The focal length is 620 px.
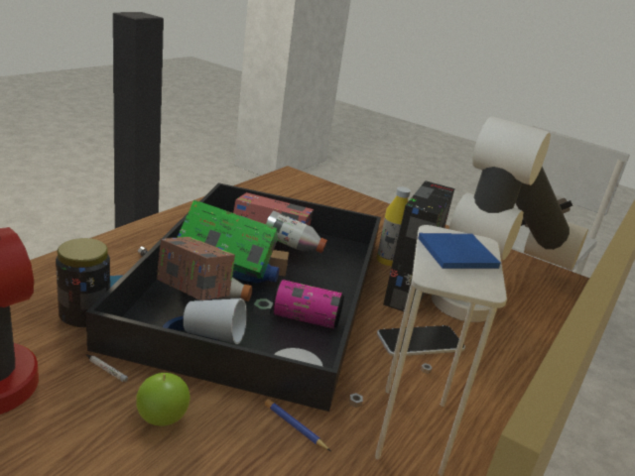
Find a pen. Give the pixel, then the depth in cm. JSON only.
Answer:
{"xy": [107, 368], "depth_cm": 94.6}

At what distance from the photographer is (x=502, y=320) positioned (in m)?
1.247

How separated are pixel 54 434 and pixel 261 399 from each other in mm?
293

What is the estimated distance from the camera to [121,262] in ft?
4.080

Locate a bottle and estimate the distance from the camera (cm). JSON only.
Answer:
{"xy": [392, 226], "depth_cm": 134.9}

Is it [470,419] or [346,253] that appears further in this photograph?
[346,253]

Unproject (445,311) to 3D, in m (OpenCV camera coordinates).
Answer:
(0.257, 0.148, 1.232)

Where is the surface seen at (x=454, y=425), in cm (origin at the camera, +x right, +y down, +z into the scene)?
(18.3, 25.0, 81.8)

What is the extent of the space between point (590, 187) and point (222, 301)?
6.979 ft

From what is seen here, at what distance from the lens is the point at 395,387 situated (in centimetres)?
81.0

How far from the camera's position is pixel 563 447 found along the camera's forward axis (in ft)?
7.066

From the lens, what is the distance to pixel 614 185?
2.567 metres

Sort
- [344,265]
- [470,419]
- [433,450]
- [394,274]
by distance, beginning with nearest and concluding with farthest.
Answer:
[433,450], [470,419], [394,274], [344,265]

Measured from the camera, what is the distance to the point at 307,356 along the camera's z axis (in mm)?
1043

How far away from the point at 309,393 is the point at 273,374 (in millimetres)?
61

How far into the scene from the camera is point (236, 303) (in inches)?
38.85

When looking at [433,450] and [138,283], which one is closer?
[433,450]

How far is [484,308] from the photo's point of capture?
1215 millimetres

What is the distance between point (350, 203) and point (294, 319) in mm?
605

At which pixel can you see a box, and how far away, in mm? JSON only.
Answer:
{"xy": [267, 206], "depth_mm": 1357}

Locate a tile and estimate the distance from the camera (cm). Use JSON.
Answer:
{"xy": [458, 251], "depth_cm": 80.3}
